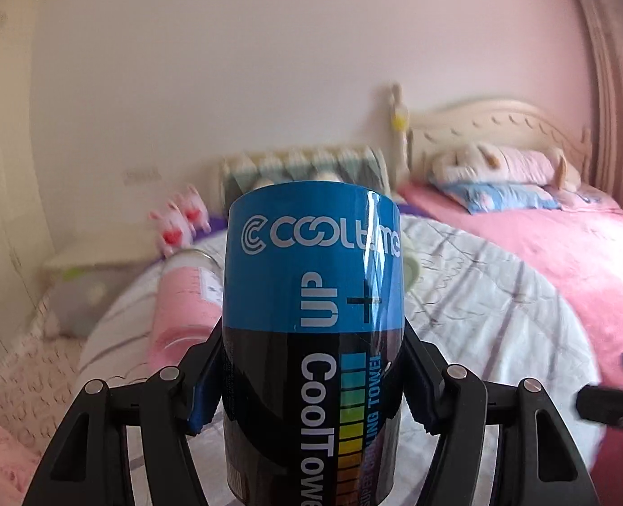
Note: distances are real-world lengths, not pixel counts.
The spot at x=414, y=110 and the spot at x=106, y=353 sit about 141.9 centimetres from each other.
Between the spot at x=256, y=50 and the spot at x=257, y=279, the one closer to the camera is the spot at x=257, y=279.
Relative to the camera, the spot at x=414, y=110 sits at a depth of 115.5 centimetres.
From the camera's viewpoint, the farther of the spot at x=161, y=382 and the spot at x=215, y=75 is the spot at x=215, y=75.
